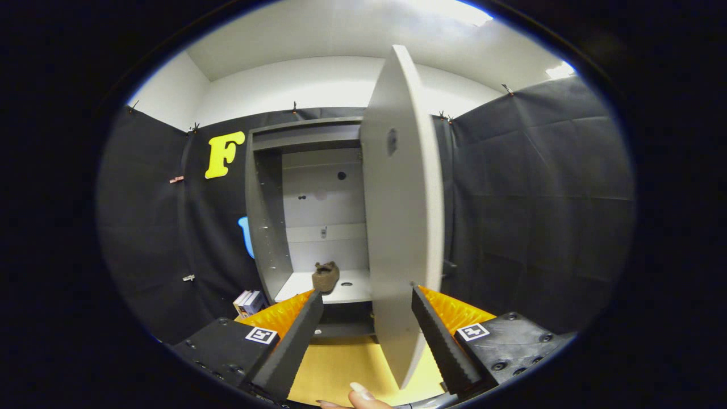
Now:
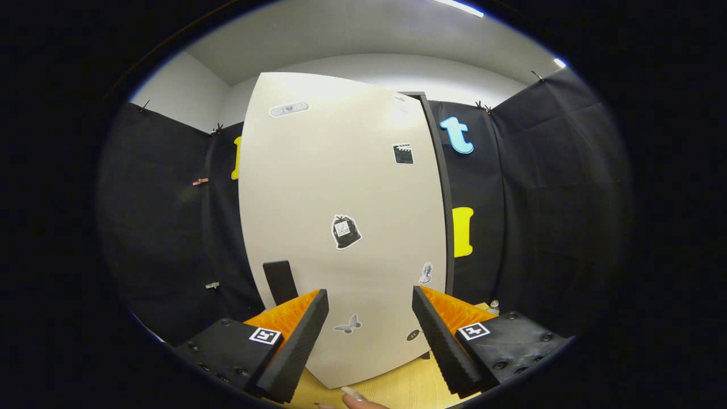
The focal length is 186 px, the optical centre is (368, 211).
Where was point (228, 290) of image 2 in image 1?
[203, 282]
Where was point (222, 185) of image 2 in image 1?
[197, 183]
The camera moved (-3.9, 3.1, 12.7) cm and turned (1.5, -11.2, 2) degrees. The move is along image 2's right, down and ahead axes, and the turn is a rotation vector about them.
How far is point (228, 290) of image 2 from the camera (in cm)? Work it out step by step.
In image 1: (203, 282)
Lens distortion: too large to triangulate
Depth ≈ 72.1 cm
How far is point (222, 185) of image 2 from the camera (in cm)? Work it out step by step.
In image 1: (197, 183)
Lens distortion: too large to triangulate
Depth ≈ 76.7 cm
